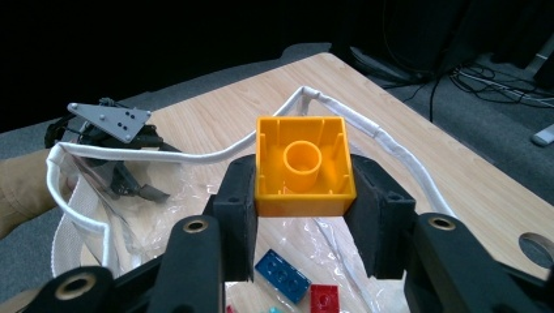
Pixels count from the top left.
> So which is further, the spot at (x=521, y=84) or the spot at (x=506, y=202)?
The spot at (x=521, y=84)
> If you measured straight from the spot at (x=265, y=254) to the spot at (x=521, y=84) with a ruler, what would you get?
~2.07 m
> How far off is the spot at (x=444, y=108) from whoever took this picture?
~1.55 m
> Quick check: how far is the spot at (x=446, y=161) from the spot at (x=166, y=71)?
~1.30 m
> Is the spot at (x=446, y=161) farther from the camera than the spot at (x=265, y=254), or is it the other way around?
The spot at (x=446, y=161)
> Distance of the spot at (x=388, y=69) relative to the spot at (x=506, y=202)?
~1.46 m
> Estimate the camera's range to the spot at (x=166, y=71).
~1.38 m
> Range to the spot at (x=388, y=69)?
~1.71 m
